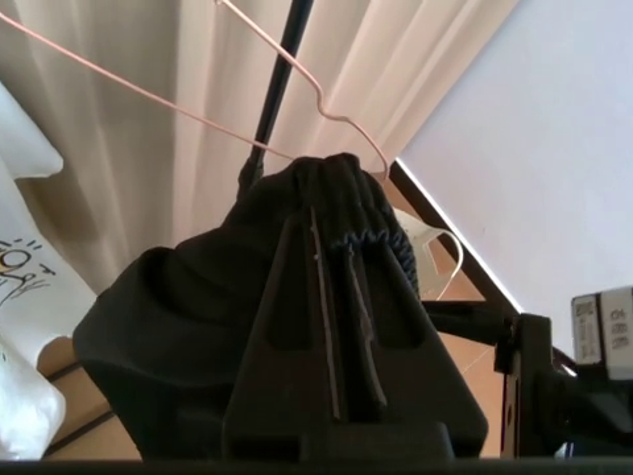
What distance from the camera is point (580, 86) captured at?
1.143 m

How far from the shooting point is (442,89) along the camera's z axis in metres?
1.390

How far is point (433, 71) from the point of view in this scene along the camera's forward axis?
4.212ft

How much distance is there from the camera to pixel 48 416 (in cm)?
69.1

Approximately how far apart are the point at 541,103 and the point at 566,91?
71 mm

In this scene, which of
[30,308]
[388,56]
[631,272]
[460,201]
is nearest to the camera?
[30,308]

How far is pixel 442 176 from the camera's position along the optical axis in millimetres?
1602

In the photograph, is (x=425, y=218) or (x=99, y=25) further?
(x=425, y=218)

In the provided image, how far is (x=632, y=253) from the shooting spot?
121.0cm

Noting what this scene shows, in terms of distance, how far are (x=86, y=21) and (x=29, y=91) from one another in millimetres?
115

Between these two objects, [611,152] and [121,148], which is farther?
[611,152]

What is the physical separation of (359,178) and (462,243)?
5.251ft

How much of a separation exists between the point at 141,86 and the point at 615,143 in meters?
1.139

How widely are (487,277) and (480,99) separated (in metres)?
0.644

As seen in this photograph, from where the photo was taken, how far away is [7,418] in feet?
1.681

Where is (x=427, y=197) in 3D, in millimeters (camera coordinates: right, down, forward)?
(427, -157, 1697)

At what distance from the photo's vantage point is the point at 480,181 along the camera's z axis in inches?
58.51

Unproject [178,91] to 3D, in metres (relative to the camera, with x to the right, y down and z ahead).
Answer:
(-0.220, -0.232, 0.676)

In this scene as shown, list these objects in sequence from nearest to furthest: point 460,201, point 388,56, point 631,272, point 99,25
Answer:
point 99,25 → point 388,56 → point 631,272 → point 460,201

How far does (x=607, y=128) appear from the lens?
113.5cm

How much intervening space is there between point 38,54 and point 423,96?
117.7 cm

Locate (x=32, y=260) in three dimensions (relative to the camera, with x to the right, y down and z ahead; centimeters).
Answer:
(-38.2, 3.1, 55.9)

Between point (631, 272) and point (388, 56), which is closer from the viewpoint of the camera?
point (388, 56)
